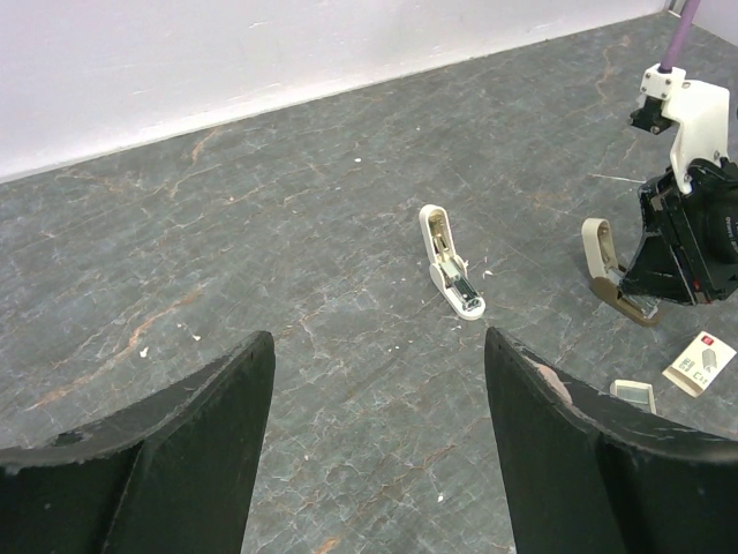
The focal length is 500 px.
Operator: Range to point (54, 367) in inches? Leave out the unit.
Robot: 17.7
Operator: What's the camera's distance to point (179, 339) in inches? Leave out the unit.
Robot: 18.2
Operator: Which one is closer to the lens, point (495, 476) or point (281, 210), in this image?
Robot: point (495, 476)
Operator: Give the depth of point (405, 204) relative to the camera. I need it in inches. Leave out the unit.
Robot: 22.0
